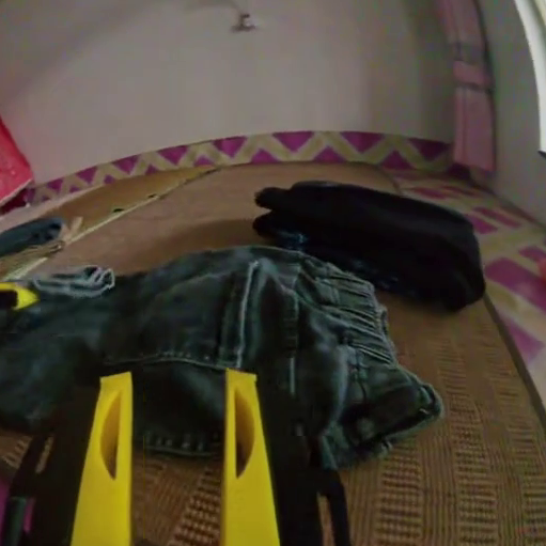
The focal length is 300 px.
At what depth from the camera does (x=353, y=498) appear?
0.228 metres

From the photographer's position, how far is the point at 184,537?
18.2 cm

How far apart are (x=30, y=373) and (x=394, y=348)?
54.2 centimetres

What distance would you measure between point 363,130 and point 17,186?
3.734 m

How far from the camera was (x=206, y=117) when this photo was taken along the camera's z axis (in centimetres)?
261.8

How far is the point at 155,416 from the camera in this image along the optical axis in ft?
0.936

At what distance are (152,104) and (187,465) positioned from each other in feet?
10.295

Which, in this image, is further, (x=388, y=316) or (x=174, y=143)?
(x=174, y=143)

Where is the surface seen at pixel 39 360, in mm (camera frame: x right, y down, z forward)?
(-354, 114, 357)

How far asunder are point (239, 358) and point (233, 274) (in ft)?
0.571

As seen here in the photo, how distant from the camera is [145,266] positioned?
0.708 meters

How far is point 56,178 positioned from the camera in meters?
3.099

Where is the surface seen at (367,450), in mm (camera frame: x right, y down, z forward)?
(102, 162, 264)

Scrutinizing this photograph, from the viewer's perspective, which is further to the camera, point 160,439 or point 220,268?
point 220,268

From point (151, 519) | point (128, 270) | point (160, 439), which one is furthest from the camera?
point (128, 270)

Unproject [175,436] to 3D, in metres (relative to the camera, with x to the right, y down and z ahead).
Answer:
(-0.096, 0.166, 0.270)

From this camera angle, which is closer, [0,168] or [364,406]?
[364,406]

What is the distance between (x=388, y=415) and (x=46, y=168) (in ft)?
13.730

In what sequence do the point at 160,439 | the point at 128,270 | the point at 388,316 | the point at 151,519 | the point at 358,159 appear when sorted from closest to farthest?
1. the point at 151,519
2. the point at 160,439
3. the point at 388,316
4. the point at 128,270
5. the point at 358,159

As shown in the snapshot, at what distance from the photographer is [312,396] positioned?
0.959 ft

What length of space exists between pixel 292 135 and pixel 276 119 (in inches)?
7.31

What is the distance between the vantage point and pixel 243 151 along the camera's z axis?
8.784ft

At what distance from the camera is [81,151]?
2.908 m
